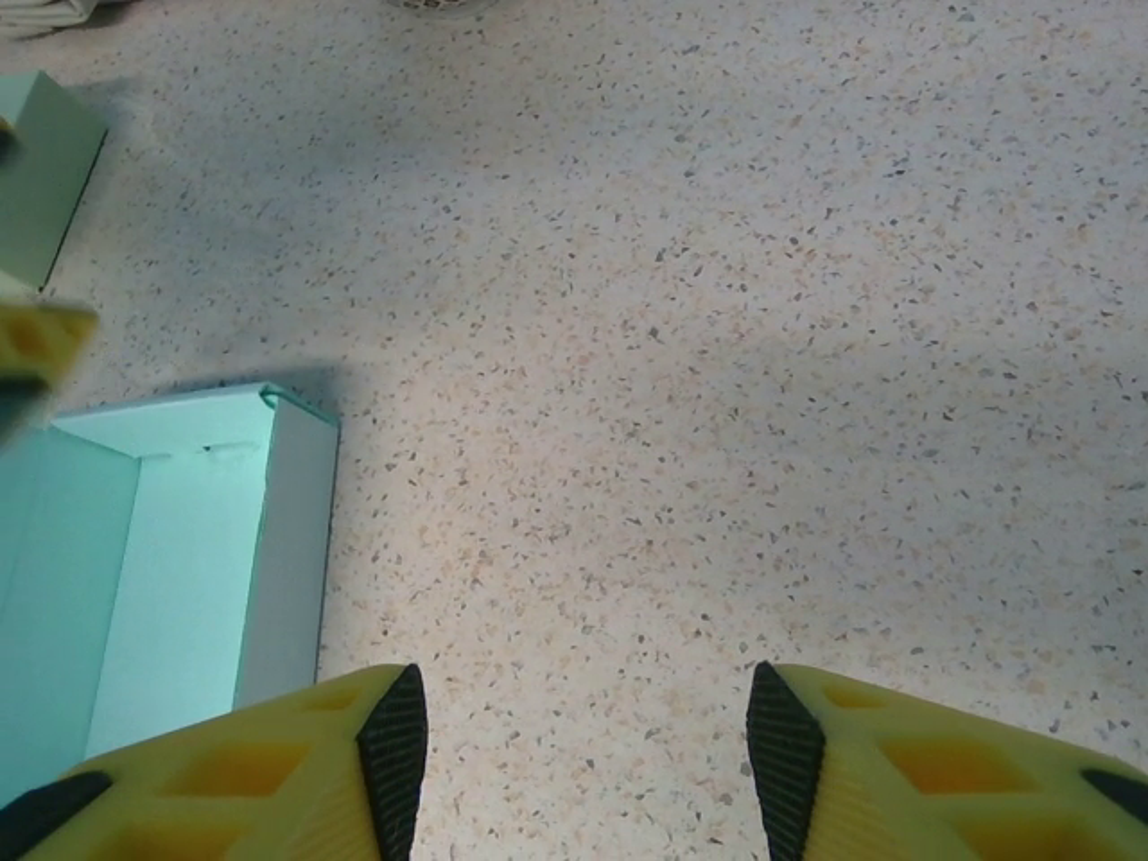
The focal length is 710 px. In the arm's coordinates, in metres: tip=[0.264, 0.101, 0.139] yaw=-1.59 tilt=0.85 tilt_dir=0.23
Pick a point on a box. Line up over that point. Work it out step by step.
Box: at (49, 135)
Where the gripper would land: (703, 696)
Error right in the image: about -0.309 m
Error up in the image: about 0.269 m
Image right, in the arm's axes = (cos(yaw), sin(yaw)) = (cos(-1.59), sin(-1.59)) = (-0.019, -1.000)
Image up, in the arm's axes = (-sin(yaw), cos(yaw)) = (1.000, -0.019)
Move = error right * image right + error up * image up = -0.309 * (-0.019, -1.000) + 0.269 * (1.000, -0.019) = (0.275, 0.304) m
Goal = tip + move = (0.264, 0.101) + (0.275, 0.304) = (0.539, 0.405) m
Length of the move = sqrt(0.275^2 + 0.304^2) = 0.410 m
Lined up already (within 0.02 m)? 0.410 >= 0.02, so no
